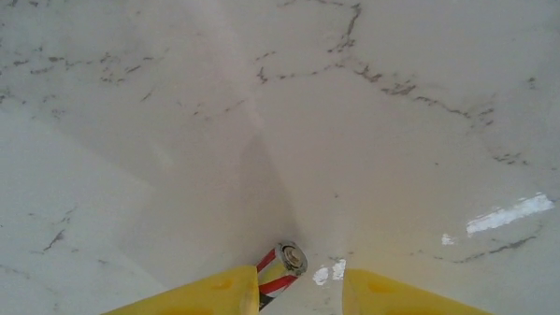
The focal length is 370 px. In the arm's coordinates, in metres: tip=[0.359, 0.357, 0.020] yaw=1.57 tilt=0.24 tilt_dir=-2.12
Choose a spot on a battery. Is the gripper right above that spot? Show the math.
Battery: at (283, 264)
Going straight down, the gripper lands at: (303, 280)
Gap right in the picture ≈ -0.004 m
Gap up in the picture ≈ 0.005 m
Picture right, in the arm's axes = (cos(yaw), sin(yaw)) = (cos(1.57), sin(1.57)) = (0.001, 1.000)
Picture up, in the arm's axes = (-sin(yaw), cos(yaw)) = (-1.000, 0.001)
Move = gap right * picture right + gap up * picture up = -0.004 * (0.001, 1.000) + 0.005 * (-1.000, 0.001) = (-0.005, -0.004) m
Target = tip + move = (0.359, 0.357) + (-0.005, -0.004) = (0.354, 0.353) m
Length of the move = sqrt((-0.005)^2 + (-0.004)^2) = 0.006 m
Lined up (within 0.02 m)? 0.006 < 0.02, so yes
